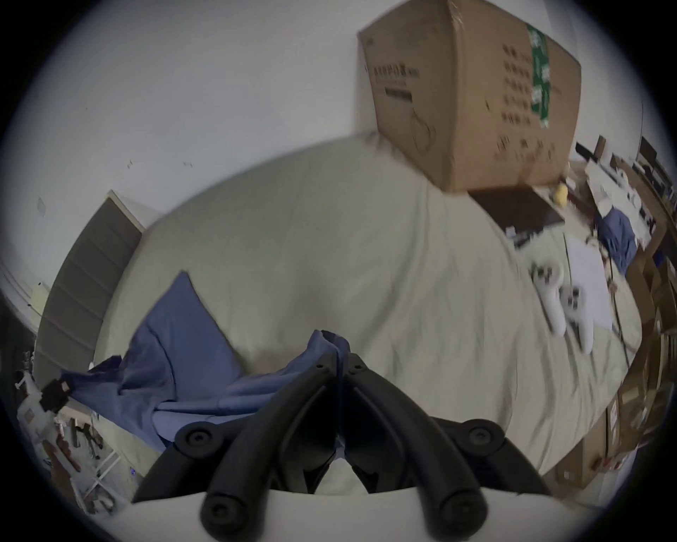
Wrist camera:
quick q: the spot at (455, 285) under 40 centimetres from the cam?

yes

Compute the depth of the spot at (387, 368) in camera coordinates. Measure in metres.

0.243 metres

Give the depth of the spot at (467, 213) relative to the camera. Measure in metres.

0.370 metres

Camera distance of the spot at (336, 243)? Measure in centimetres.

38.9 centimetres

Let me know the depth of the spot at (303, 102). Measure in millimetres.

630 millimetres

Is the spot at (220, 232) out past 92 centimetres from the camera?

no

